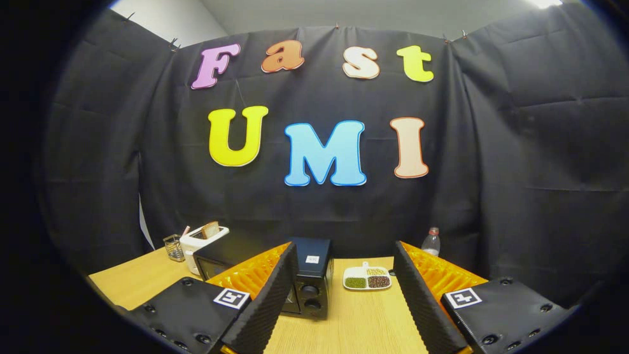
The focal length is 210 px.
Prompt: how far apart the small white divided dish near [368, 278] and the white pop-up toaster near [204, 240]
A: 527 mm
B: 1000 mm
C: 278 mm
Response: A

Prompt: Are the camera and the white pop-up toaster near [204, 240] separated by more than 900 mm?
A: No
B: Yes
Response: A

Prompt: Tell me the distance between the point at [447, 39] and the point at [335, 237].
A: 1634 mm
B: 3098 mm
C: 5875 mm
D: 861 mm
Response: A

